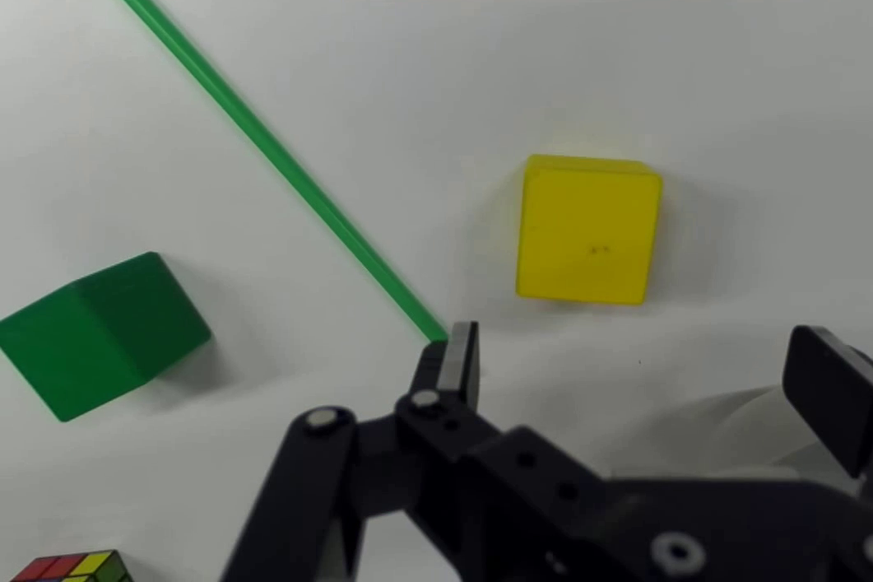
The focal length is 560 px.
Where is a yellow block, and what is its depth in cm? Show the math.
Location: (590, 196)
Edges: (521, 225), (654, 234)
Size in the image = √((654 - 521)² + (234 - 225)²) = 133 px
True size ≈ 4.9 cm
Depth = focal length · true size / size in the image = 560 · 4.9 / 133 = 20.6 cm
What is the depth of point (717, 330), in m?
0.267
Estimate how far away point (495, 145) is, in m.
0.246
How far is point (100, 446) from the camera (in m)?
0.308
